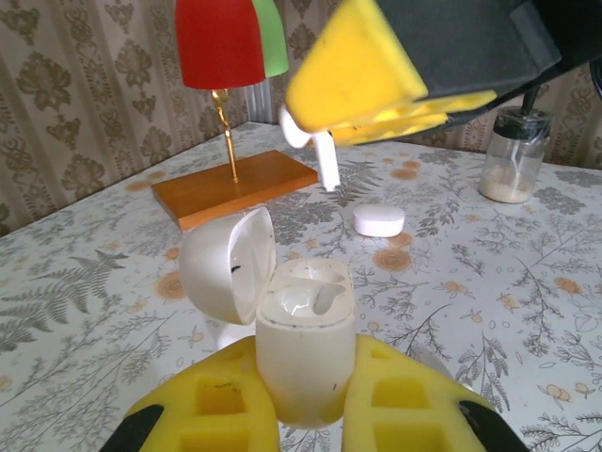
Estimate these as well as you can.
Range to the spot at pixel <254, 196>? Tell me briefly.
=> From the lens, the spot at pixel <254, 196> is about 19.5 in away.
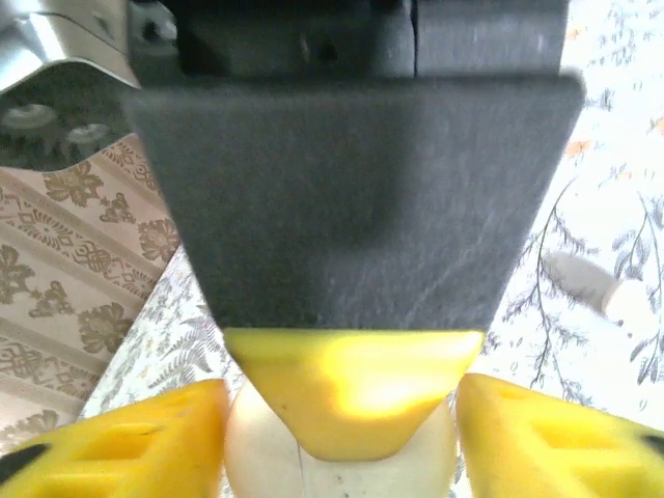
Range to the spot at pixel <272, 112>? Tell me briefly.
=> From the lens, the spot at pixel <272, 112> is about 1.6 in away.
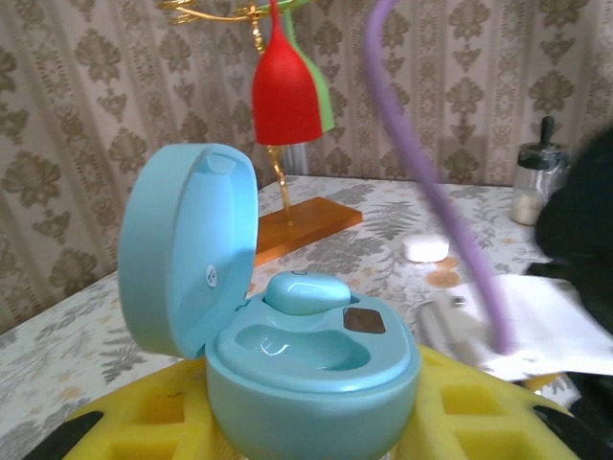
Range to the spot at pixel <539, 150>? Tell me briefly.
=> From the lens, the spot at pixel <539, 150> is about 19.6 in away.
